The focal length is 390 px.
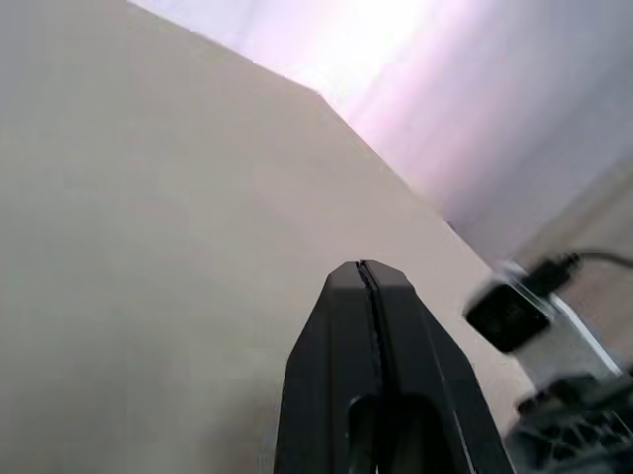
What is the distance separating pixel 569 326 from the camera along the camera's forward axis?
8.38 inches

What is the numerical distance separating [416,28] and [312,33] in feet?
0.857

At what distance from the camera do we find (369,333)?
6.7 cm

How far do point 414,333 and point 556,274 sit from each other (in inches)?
7.25

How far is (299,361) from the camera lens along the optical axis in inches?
2.53

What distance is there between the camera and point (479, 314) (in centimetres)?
23.3

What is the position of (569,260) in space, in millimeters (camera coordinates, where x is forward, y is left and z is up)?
(210, -135, -11)

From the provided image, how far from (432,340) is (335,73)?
89.7 centimetres

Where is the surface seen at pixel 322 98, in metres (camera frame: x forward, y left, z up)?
(0.868, -0.008, 0.318)

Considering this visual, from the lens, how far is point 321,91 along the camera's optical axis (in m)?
0.885

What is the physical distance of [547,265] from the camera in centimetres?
21.6

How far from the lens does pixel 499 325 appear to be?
0.755 ft

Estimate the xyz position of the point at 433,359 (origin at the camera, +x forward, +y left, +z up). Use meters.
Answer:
(0.063, -0.019, -0.020)

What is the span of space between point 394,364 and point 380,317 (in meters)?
0.010

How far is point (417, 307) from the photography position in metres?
0.072

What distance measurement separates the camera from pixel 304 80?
0.849m

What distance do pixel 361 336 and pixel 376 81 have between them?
96.0cm
